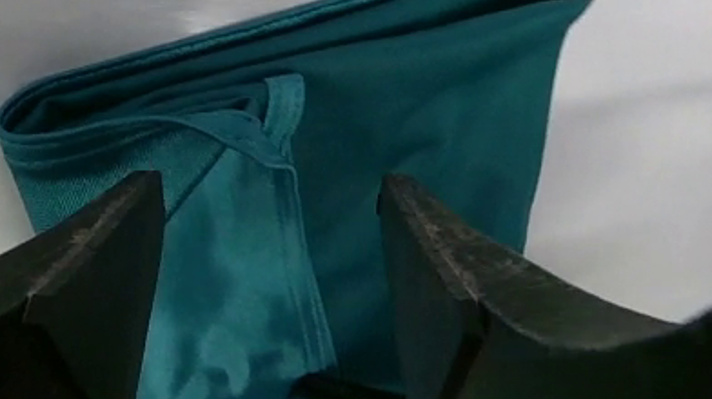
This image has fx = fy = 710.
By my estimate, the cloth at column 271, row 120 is 0.179 m from the camera.
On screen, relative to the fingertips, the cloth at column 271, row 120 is higher.
